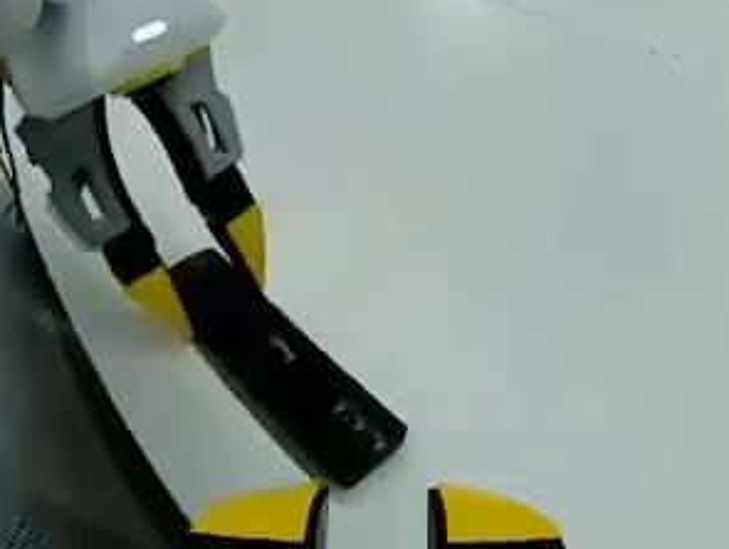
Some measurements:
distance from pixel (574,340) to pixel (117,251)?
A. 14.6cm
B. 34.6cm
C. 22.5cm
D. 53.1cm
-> C
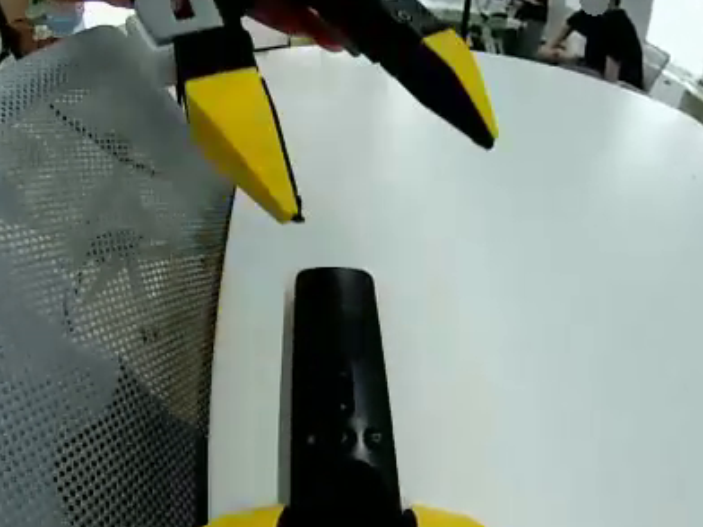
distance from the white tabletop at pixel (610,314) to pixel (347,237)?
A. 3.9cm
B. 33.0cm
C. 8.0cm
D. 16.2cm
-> D
